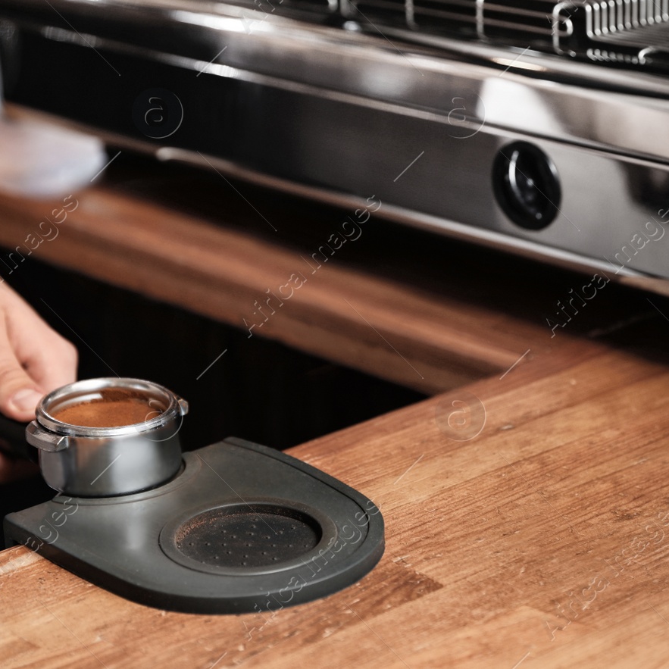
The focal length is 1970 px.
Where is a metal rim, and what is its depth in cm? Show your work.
Position in the image: (102, 388)
Edges: (35, 411), (186, 402)
Apparent size = sqrt((186 - 35)**2 + (411 - 402)**2) = 151 px
Real size ~ 7.1 cm
Distance from the camera = focal length * real size / apparent size = 1970 * 7.1 / 151 = 92.6 cm
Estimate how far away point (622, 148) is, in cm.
97.2
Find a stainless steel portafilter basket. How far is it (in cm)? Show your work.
Position in the image: (108, 445)
Edges: (28, 442), (177, 432)
Apparent size = sqrt((177 - 28)**2 + (442 - 432)**2) = 149 px
Real size ~ 6.8 cm
Distance from the camera = focal length * real size / apparent size = 1970 * 6.8 / 149 = 89.9 cm
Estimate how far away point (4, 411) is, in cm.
98.6
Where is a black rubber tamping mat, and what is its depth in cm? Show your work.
Position in the image: (216, 533)
Edges: (9, 541), (383, 529)
Apparent size = sqrt((383 - 9)**2 + (541 - 529)**2) = 374 px
Real size ~ 16.3 cm
Distance from the camera = focal length * real size / apparent size = 1970 * 16.3 / 374 = 85.9 cm
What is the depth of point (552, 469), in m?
0.91
